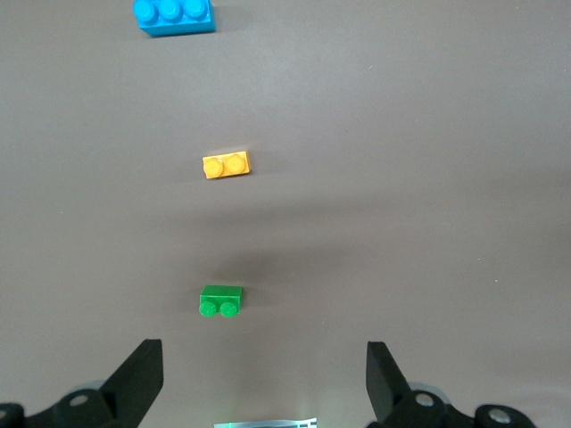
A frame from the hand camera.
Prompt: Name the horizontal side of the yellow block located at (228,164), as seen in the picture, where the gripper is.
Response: Right.

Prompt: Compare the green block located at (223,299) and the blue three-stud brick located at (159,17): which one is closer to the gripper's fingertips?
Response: The green block.

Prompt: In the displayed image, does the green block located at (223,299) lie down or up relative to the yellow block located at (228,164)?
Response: Down.

